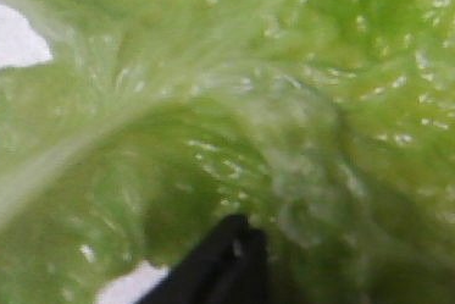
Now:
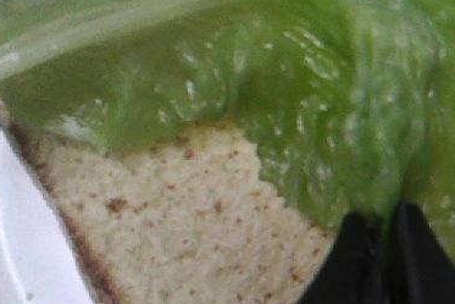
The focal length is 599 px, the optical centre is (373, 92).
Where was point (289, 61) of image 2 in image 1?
moved
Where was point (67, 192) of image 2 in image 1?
out of view
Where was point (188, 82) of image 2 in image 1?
moved
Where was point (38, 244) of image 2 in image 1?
out of view
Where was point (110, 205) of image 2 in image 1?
out of view
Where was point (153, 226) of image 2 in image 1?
out of view
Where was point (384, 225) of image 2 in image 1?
on the gripper
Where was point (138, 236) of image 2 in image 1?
out of view
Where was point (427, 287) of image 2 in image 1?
on the gripper
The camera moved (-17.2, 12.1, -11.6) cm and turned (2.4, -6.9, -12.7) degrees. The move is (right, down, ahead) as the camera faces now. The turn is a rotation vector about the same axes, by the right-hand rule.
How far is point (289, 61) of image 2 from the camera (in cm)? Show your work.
Match in image 1: it moved, so can't triangulate
Estimated depth ~ 14.5 cm
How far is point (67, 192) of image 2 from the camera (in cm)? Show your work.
Match in image 1: out of view, so can't triangulate
Estimated depth ~ 14.7 cm
